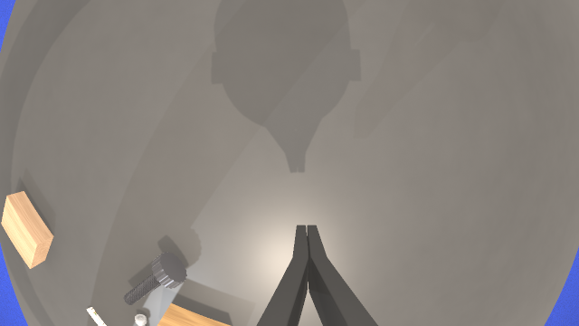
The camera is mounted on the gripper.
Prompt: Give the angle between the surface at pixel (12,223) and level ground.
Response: 0°

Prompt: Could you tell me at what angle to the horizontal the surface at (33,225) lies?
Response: 90°

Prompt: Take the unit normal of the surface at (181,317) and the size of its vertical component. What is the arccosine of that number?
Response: 90°

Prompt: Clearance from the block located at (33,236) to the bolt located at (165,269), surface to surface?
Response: 11 centimetres

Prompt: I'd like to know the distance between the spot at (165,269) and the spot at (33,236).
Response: 17 centimetres

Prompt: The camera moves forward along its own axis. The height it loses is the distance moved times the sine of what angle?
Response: 84°

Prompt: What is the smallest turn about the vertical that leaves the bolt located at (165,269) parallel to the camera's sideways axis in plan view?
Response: 38°

